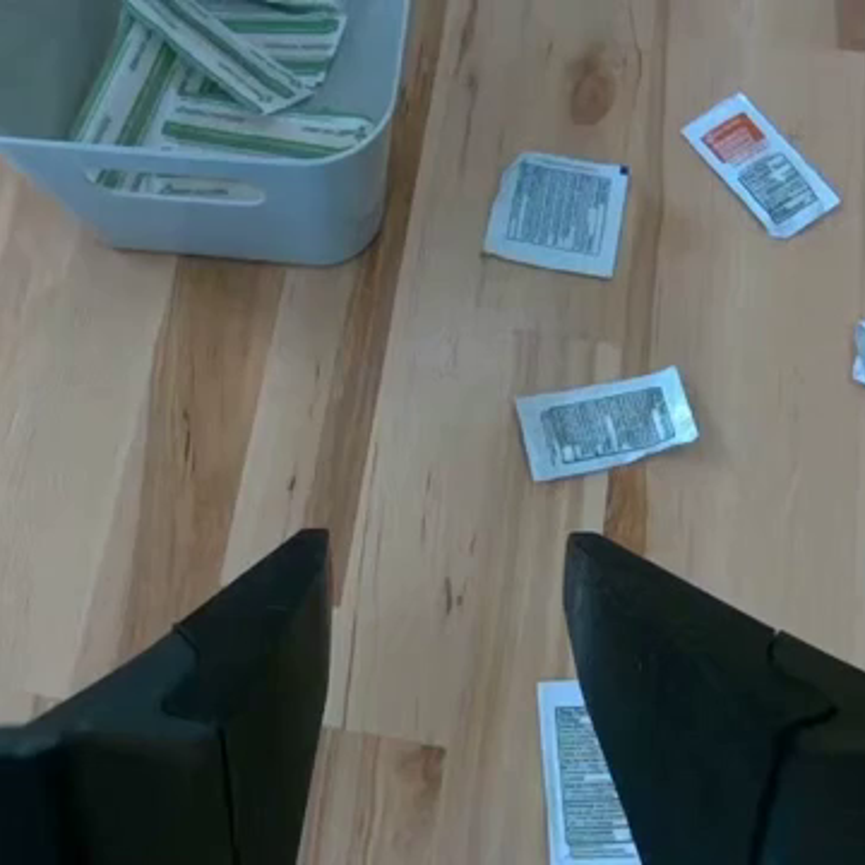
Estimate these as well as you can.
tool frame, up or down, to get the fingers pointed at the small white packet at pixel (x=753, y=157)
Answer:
up
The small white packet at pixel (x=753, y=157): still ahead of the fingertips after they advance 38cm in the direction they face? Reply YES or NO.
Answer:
NO
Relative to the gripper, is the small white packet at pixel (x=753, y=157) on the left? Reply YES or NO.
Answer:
NO
